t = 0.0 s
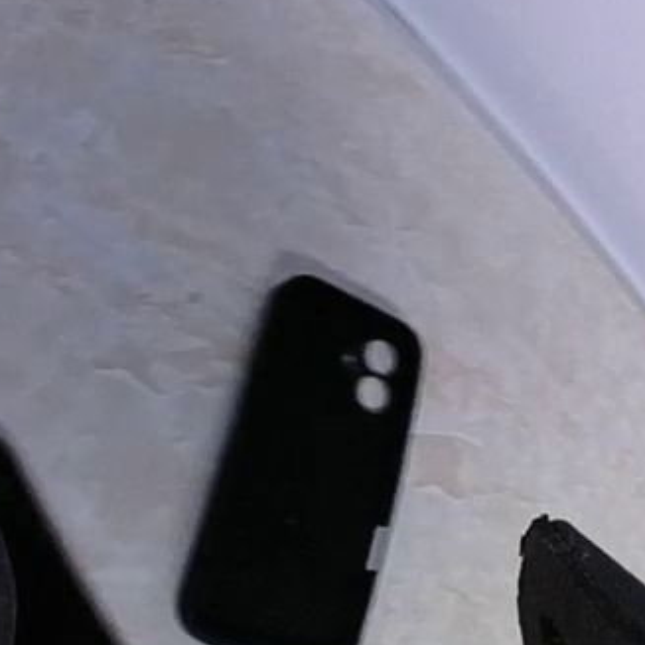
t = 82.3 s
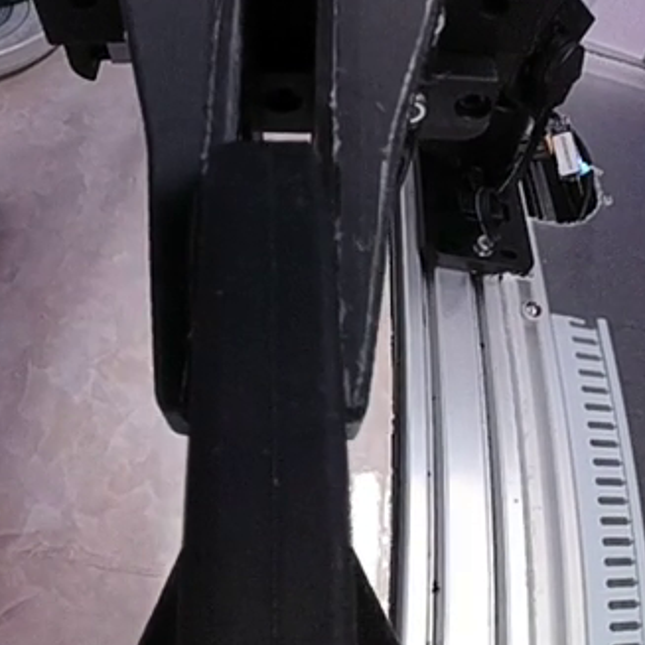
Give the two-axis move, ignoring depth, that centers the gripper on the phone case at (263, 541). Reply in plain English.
Jog 0.1 centimeters to the left and 4.9 centimeters up.
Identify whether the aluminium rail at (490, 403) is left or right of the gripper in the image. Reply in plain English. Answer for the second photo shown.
Right, I think.
